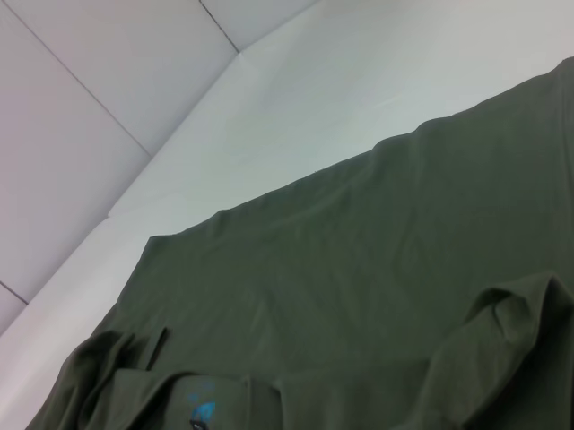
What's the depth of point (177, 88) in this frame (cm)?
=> 122.9 cm
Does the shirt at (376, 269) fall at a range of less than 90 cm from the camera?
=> Yes
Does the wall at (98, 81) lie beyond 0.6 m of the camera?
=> Yes
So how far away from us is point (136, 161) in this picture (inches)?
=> 44.7 in
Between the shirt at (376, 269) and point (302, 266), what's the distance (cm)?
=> 8.2 cm
